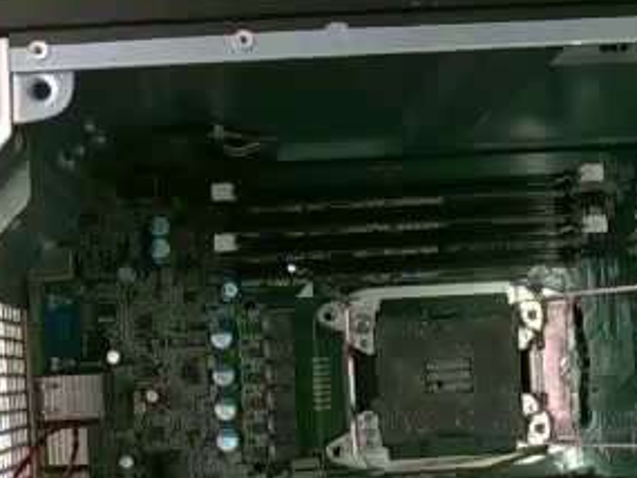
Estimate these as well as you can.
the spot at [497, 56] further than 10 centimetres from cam yes
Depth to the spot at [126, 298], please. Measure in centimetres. 35.7 centimetres
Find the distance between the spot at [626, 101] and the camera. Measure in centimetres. 30.6 centimetres
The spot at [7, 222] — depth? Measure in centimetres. 22.5 centimetres
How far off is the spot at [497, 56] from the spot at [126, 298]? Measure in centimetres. 18.5 centimetres
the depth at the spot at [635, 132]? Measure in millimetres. 367 millimetres
